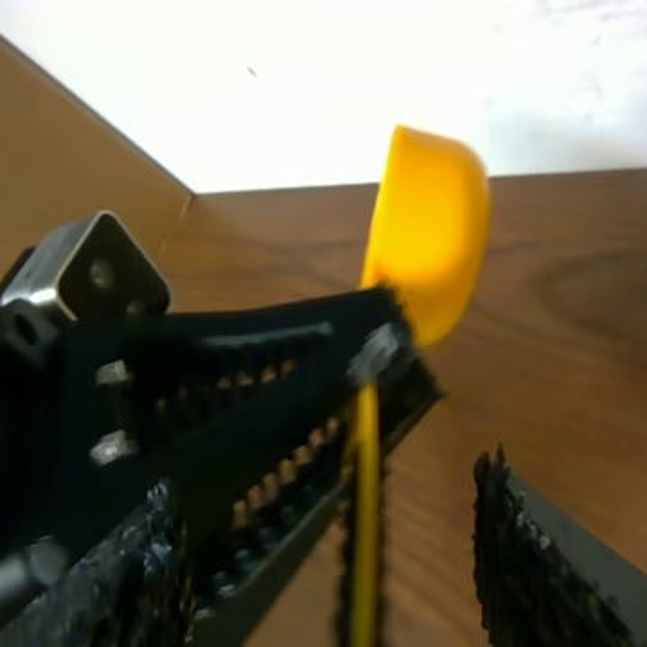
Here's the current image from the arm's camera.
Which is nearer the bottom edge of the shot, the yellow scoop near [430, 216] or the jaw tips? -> the jaw tips
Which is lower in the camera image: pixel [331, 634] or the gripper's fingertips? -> pixel [331, 634]
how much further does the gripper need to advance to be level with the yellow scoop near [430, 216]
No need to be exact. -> 6 centimeters
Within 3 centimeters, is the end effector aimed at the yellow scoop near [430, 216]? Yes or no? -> no
